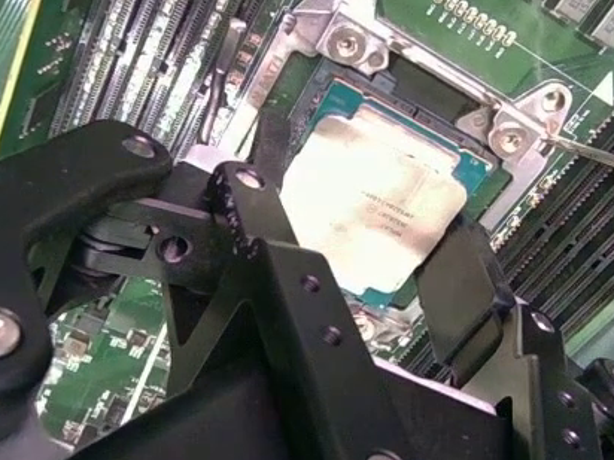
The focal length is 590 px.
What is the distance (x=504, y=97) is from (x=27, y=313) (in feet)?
0.387

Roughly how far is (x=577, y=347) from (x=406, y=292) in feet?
0.196

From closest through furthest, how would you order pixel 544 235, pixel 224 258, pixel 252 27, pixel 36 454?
pixel 36 454 → pixel 224 258 → pixel 252 27 → pixel 544 235

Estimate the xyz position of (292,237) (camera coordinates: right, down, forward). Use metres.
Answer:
(-0.002, 0.001, 0.103)

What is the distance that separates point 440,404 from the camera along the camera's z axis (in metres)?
0.090

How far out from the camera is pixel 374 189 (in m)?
0.145

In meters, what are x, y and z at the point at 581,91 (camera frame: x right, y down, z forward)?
(0.068, -0.034, 0.143)

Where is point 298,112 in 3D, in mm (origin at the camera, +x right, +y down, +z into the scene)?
(-2, -29, 147)

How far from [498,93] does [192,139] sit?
0.255ft

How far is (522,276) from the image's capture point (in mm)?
171

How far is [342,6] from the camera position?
13.4cm

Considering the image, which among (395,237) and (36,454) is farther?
(395,237)

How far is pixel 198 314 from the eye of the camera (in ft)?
0.376

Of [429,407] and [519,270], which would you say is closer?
[429,407]

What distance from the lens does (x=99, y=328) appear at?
0.629ft

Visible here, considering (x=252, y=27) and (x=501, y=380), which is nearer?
(x=501, y=380)

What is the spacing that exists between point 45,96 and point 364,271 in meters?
0.088

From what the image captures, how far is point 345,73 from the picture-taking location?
5.51 inches

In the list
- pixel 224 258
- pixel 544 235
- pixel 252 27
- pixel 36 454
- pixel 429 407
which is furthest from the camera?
pixel 544 235

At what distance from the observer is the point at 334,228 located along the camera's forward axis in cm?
15.1

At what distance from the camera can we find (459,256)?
143 millimetres

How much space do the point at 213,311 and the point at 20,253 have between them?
3.6 cm
